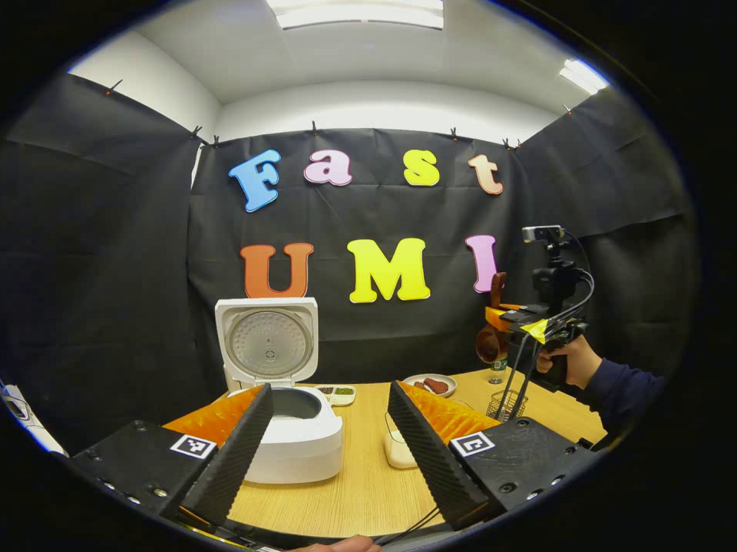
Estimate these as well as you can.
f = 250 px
Which is farther from the spot the photo was taken from, the dark wooden spoon at <489, 345> or the pale container at <396, 451>?
The dark wooden spoon.

Depth estimate for the spot at pixel <183, 190>, please. Give it in inches. No need to be exact.
31 inches.

Please report the distance between the lens and the small divided dish at <339, 395>. Give it in inches. No need to be exact.
28 inches.

Where along the depth axis is the spot at pixel <437, 172>, counting from the camera? Give it in inches. No need to be exact.
42 inches.

Measure the spot at pixel <478, 297> to the bottle at <498, 373>, straight line. Give it in inches. No need to be exact.
16 inches.

Of the white rice cooker at <300, 441> and the bottle at <498, 373>, which one is farther from the camera?
The bottle.

Are the camera and the spot at pixel <460, 283> separated by more than 100 inches? Reply YES or NO.
NO.

